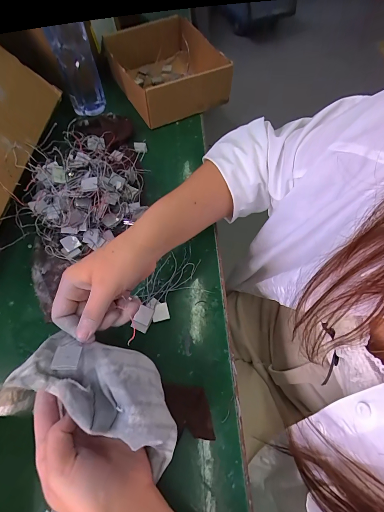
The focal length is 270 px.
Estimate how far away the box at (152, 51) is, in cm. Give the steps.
Edges: (125, 94), (228, 58)
Physical span ≈ 20.4 cm
Span in pixels = √((228 - 125)² + (94 - 58)²) = 109 px
Distance = focal length × physical span / span in pixels = 270 × 20.4 / 109 = 50.5 cm
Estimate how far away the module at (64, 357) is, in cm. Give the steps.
Edges: (53, 357), (80, 357)
Physical span ≈ 2.2 cm
Span in pixels = 80 - 53 = 27 px
Distance = focal length × physical span / span in pixels = 270 × 2.2 / 27 = 22.0 cm
